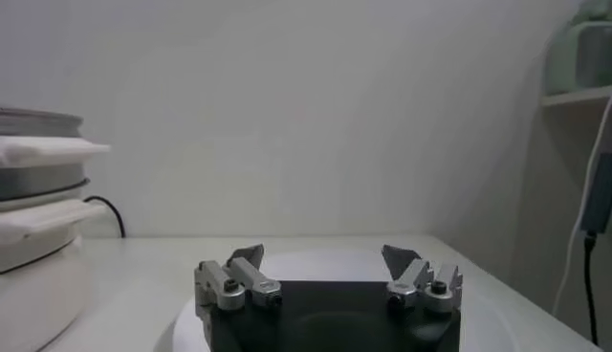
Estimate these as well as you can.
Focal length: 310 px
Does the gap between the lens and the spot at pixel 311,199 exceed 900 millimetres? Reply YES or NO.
NO

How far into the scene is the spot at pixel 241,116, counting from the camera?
roughly 61.6 centimetres

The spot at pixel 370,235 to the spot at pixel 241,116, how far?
roughly 35.8 centimetres

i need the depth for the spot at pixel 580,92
roughly 57.9 centimetres

